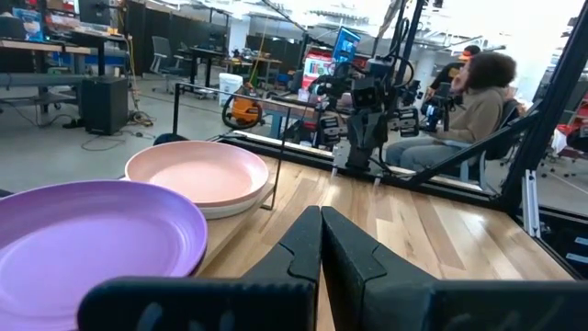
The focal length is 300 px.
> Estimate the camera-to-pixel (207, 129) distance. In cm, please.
391
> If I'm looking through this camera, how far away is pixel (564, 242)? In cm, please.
68
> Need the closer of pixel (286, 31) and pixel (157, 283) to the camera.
pixel (157, 283)
